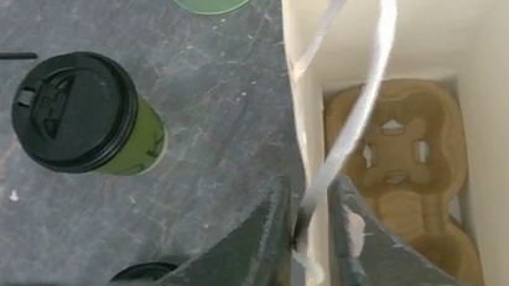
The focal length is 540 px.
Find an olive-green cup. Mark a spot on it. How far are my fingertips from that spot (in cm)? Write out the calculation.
Where the fingertips would meet: pixel (308, 185), depth ≈ 14.9 cm
Olive-green cup: pixel (89, 129), depth ≈ 36.8 cm
Forward = object depth - fingertip depth = 36.8 - 14.9 = 21.9 cm
Right of the fingertips ≈ -15.4 cm
Down from the fingertips ≈ -1.1 cm
Distance = √(forward² + right² + down²) = √(21.9² + (-15.4)² + (-1.1)²) = 26.8 cm
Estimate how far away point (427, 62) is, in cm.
39.0
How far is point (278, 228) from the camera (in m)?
0.107
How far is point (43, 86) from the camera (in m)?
0.380
